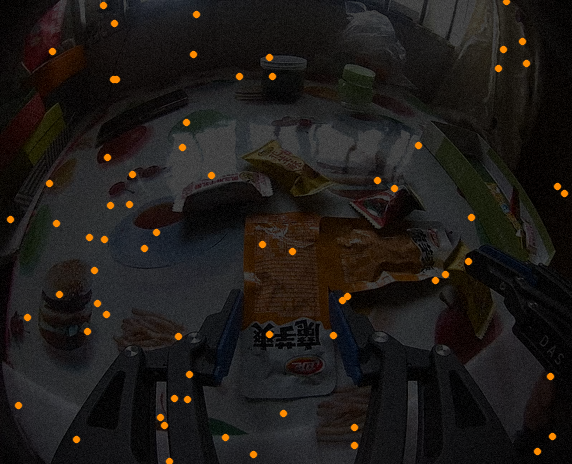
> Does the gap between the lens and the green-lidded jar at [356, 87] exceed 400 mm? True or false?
False.
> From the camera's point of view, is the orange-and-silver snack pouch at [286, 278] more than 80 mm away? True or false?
True.
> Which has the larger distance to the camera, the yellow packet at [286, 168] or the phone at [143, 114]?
The phone.
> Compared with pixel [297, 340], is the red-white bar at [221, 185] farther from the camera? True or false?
True.
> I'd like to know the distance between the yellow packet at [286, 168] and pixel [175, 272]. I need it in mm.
Approx. 112 mm.
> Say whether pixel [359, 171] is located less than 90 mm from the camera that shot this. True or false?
False.
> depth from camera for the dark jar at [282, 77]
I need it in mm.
Approx. 254 mm.
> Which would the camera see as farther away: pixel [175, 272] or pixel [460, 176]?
Pixel [460, 176].
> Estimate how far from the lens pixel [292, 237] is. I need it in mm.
Approx. 142 mm.
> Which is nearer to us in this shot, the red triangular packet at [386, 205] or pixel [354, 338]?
Pixel [354, 338].
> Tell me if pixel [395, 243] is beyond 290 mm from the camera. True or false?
False.
